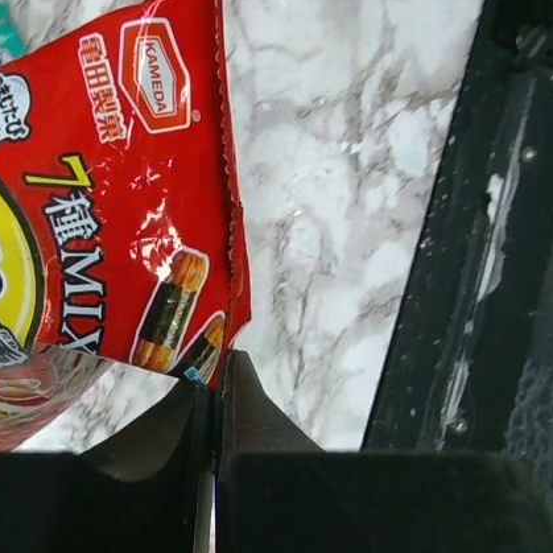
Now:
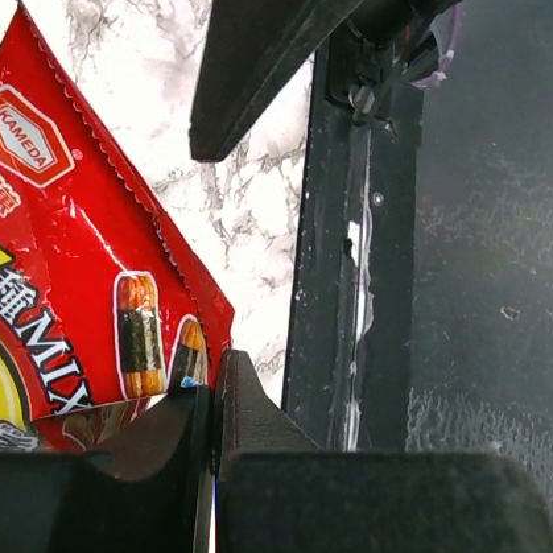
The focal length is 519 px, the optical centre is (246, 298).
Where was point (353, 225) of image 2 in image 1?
[495, 178]
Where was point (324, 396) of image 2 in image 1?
[432, 350]
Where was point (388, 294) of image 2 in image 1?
[521, 258]
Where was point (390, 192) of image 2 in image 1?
[544, 148]
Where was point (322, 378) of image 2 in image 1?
[434, 331]
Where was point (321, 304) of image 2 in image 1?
[446, 256]
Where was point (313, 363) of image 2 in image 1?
[428, 315]
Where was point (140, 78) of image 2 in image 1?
out of view
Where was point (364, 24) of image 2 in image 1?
out of view
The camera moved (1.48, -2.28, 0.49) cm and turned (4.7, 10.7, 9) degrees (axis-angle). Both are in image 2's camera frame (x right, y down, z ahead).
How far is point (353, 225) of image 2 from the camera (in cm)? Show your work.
Same point in image 1: (495, 178)
Lens distortion: small
Without the rotation = (495, 178) rotated by (-4.7, -10.7, -9) degrees = (365, 201)
Disparity in y = 201 - 225 = -24 px
Pixels from centre = 201 - 298 = -97 px
Depth = (focal length * move down - pixels from centre * move ahead) / disparity = (519 * (-2.28) - (-97) * 0.49) / (-24) = (-1183.32 - (-47.53)) / (-24) = -1135.79 / (-24) = 47.3 cm
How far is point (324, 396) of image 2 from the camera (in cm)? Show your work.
Same point in image 1: (432, 350)
Lens distortion: small
Without the rotation = (432, 350) rotated by (-4.7, -10.7, -9) degrees = (339, 368)
Disparity in y = 368 - 396 = -28 px
Pixels from centre = 368 - 298 = 70 px
Depth = (focal length * move down - pixels from centre * move ahead) / disparity = (519 * (-2.28) - 70 * 0.49) / (-28) = (-1183.32 - 34.3) / (-28) = -1217.62 / (-28) = 43.5 cm
